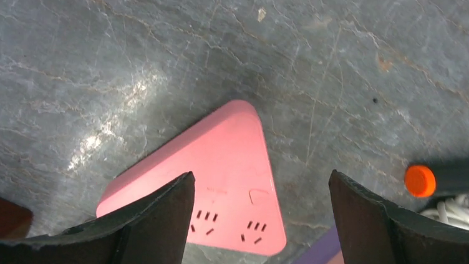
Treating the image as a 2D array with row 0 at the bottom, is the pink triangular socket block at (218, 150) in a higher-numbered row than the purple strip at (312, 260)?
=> yes
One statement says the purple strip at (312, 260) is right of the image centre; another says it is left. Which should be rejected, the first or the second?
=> the second
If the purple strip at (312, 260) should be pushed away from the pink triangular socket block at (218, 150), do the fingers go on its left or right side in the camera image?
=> left
